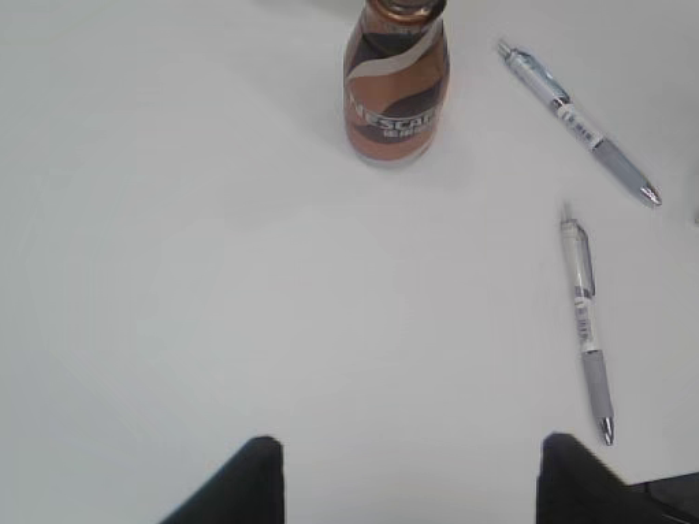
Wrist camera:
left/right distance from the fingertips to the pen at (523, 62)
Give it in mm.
Best guess: 76 mm right.
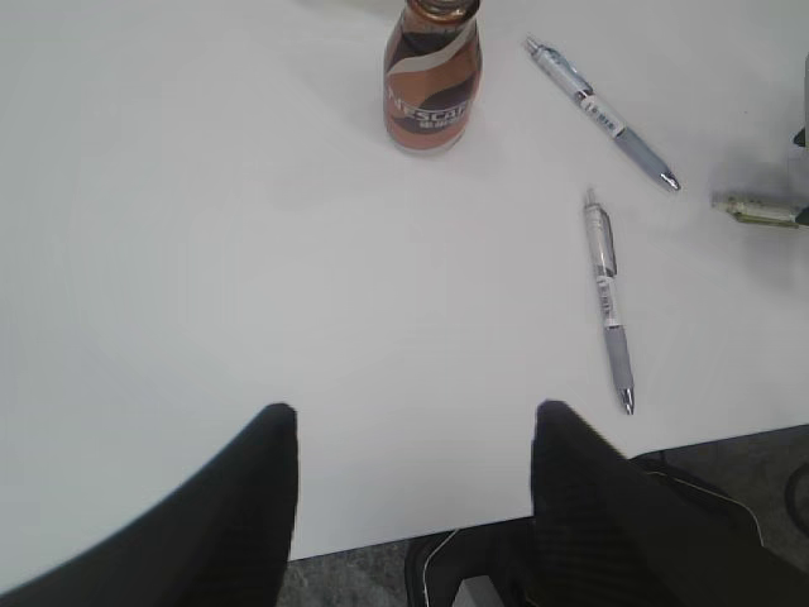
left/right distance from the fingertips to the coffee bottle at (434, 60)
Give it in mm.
Best guess: 11 mm right.
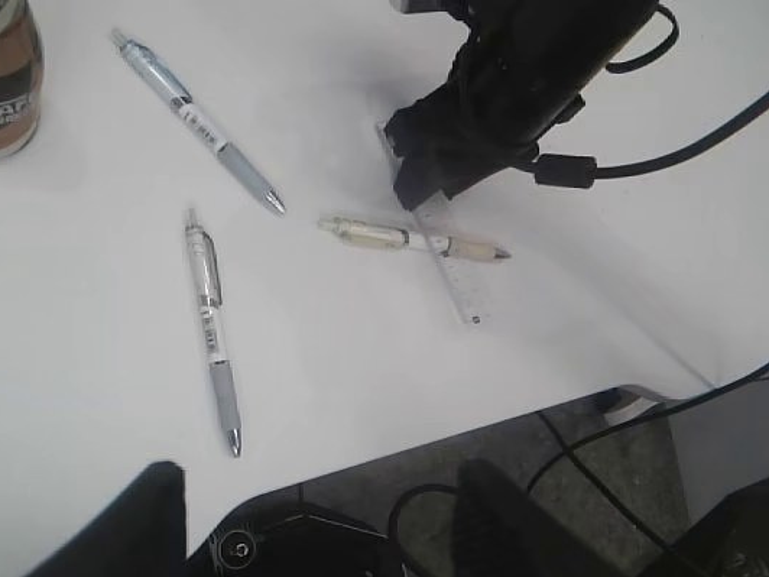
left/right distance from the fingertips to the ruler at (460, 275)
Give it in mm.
Best guess: 102 mm right.
